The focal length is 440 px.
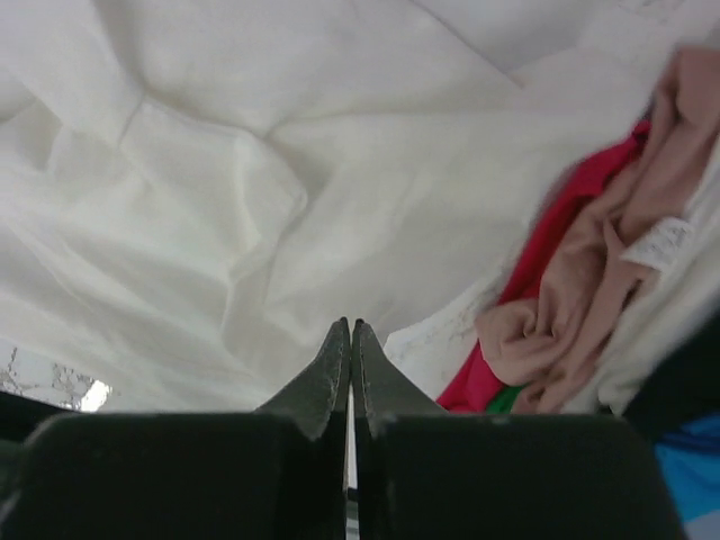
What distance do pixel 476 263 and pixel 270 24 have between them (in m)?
0.161

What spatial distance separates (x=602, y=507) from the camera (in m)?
0.030

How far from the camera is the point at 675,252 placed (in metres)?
0.199

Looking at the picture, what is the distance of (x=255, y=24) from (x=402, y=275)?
0.456 ft

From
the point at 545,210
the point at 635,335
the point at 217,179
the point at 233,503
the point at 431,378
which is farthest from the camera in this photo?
the point at 431,378

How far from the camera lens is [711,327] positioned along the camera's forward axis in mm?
190

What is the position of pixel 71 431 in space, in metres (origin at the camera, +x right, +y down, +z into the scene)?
(-0.022, 0.012, 0.033)

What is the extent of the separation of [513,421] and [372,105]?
6.92 inches

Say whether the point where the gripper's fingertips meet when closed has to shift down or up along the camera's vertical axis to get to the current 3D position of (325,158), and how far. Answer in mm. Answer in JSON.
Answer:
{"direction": "up", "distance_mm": 71}

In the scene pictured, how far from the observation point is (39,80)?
154 millimetres

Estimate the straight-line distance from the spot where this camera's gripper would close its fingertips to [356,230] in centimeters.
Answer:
7.7

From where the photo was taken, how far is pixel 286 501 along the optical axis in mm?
39

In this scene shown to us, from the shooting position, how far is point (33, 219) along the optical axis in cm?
19.3

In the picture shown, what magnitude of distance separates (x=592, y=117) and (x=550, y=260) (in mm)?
75

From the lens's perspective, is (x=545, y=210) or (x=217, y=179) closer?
(x=217, y=179)

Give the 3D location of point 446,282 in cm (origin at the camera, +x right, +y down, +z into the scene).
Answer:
(5.1, 0.7, 25.7)

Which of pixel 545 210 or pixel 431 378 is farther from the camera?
pixel 431 378

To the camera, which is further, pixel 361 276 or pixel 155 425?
pixel 361 276

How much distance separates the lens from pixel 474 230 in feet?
0.769

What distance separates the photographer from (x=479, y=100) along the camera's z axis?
0.200m

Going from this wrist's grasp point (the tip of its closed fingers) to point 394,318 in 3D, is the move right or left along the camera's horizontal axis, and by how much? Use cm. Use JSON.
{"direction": "right", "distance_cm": 2.3}

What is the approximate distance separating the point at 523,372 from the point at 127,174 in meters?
0.224

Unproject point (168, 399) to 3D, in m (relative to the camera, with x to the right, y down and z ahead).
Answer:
(-0.111, 0.075, 0.255)

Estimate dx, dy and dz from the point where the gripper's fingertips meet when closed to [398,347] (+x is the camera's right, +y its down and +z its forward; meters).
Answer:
(0.028, 0.028, 0.135)

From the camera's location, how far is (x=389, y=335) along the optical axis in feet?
0.886

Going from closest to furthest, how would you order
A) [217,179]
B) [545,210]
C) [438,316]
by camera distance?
[217,179] → [545,210] → [438,316]

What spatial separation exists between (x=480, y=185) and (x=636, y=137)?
0.084 metres
